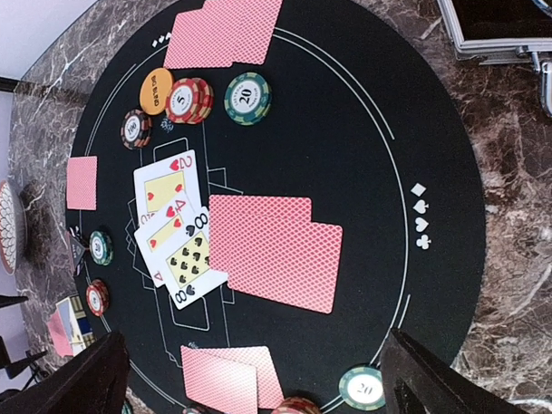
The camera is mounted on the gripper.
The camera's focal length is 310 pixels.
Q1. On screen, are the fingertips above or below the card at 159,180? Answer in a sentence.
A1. The fingertips appear below the card at 159,180 in the photo.

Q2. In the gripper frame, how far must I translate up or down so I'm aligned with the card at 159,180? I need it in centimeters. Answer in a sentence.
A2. The TCP, moving up or down in the gripper frame to center on the card at 159,180, needs to go 2.3 cm down.

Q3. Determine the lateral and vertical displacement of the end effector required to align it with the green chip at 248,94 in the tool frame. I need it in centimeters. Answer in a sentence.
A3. To center the green chip at 248,94 on the tool axis, the gripper moves 0.5 cm to the left and 6.0 cm up.

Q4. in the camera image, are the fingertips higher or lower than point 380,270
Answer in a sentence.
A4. The fingertips are lower in the camera image.

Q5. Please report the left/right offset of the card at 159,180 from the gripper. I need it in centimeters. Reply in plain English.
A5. 9.1 cm to the left to line up with the card at 159,180.

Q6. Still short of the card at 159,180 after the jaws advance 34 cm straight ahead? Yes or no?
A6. No.

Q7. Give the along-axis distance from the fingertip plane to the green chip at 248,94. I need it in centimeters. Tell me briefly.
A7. 17.7 cm.

